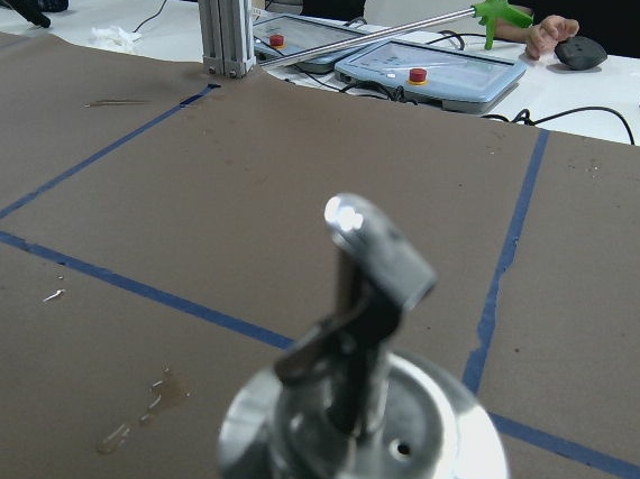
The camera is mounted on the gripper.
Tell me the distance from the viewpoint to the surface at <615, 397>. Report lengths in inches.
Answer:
11.9
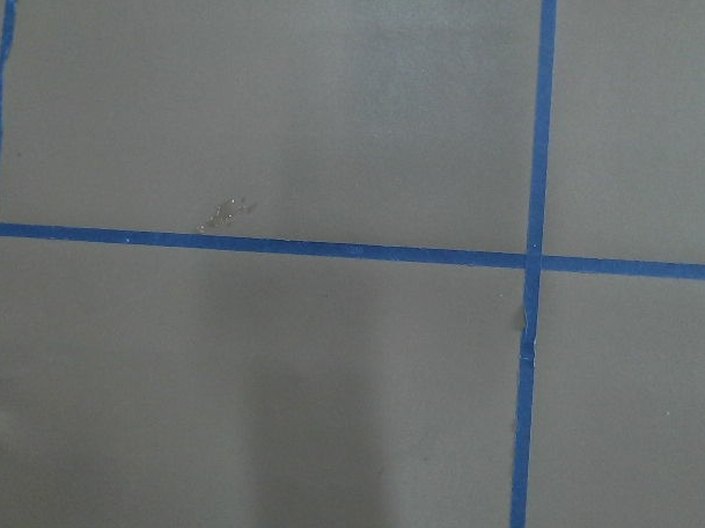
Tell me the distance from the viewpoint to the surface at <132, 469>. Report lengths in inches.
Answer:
15.1
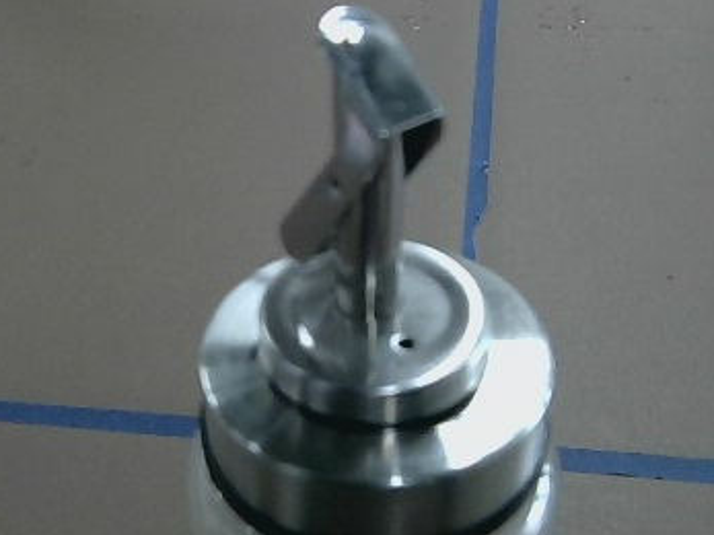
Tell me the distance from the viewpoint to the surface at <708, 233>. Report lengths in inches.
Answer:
16.7
